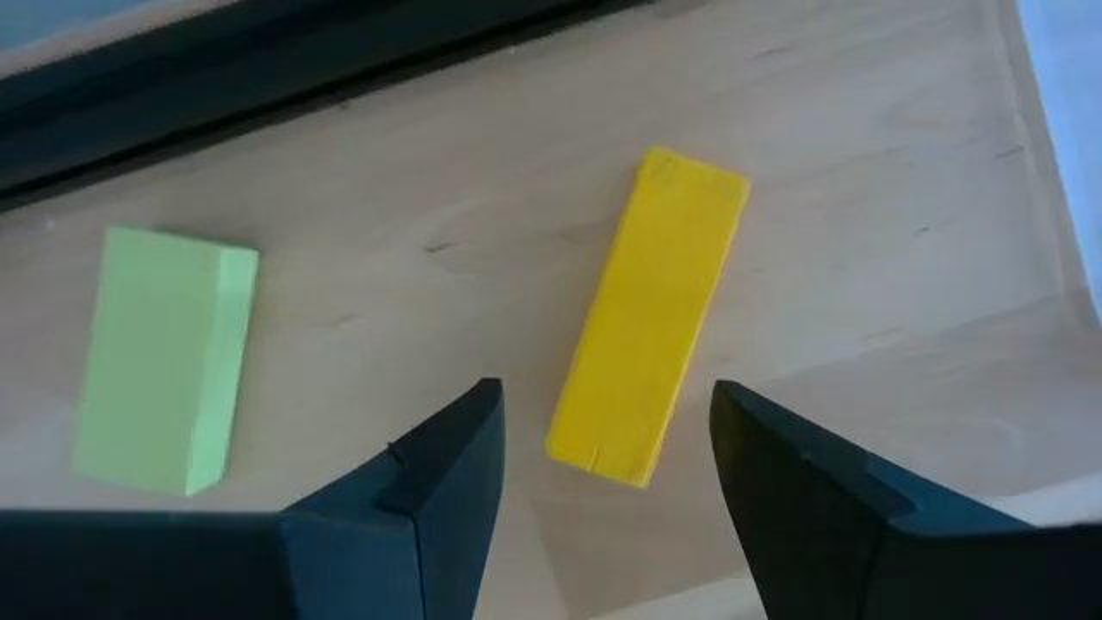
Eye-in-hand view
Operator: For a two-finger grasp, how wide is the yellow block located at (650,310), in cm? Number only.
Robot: 2.4
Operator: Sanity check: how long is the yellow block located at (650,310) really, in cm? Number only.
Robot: 7.4
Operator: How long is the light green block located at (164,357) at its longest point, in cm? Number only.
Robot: 6.1
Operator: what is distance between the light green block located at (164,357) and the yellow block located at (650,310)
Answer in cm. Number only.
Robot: 11.2
